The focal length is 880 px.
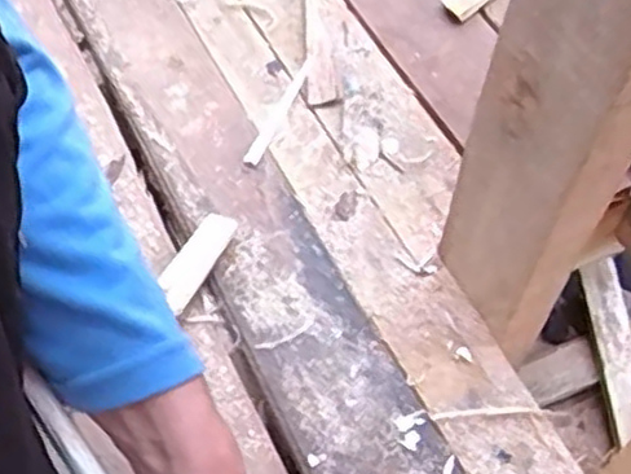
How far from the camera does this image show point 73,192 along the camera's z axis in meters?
0.36

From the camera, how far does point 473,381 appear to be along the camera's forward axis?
1.959 ft

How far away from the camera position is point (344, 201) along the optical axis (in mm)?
689

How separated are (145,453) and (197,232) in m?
0.30

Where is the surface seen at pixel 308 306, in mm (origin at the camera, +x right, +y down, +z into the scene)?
(-5, 49, 622)

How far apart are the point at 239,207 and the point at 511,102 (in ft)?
0.81

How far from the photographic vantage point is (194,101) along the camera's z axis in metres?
0.74

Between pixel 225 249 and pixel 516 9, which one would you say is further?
pixel 225 249

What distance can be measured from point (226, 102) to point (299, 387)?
0.27m

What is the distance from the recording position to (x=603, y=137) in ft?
1.45

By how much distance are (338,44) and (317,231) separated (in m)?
0.21

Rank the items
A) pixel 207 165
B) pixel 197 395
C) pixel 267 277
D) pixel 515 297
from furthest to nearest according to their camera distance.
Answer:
pixel 207 165
pixel 267 277
pixel 515 297
pixel 197 395

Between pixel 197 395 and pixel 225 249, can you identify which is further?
pixel 225 249

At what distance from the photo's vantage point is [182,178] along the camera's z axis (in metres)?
0.69

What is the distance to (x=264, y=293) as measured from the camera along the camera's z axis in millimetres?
628

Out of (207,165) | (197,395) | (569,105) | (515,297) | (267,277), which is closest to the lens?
(197,395)

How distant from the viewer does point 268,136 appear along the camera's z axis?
720mm

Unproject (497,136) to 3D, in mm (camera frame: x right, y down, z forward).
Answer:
(109, -60, 526)

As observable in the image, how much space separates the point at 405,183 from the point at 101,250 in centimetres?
38.0

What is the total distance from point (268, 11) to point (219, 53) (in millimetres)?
74

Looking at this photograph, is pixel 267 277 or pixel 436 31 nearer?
pixel 267 277

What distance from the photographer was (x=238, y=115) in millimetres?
732

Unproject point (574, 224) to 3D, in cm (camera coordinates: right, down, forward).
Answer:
(15.6, -0.7, 52.5)
